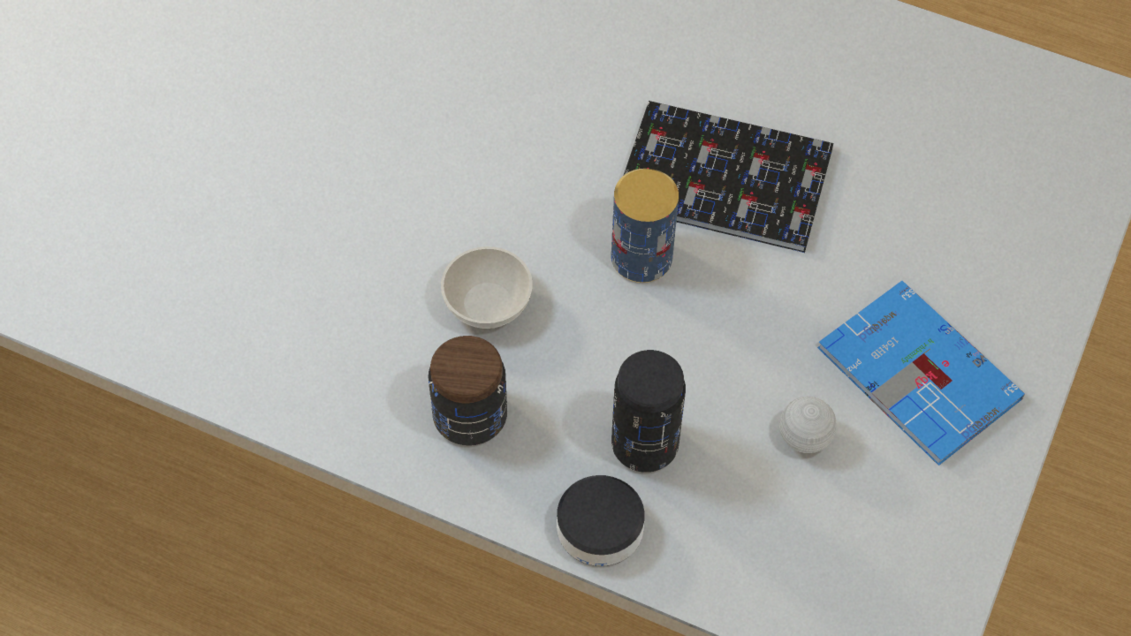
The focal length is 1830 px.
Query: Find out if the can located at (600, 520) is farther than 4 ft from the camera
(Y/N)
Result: Y
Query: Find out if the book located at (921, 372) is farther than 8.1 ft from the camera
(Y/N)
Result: N
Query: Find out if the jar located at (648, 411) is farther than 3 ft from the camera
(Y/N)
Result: Y
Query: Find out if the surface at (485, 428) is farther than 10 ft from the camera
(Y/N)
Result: N
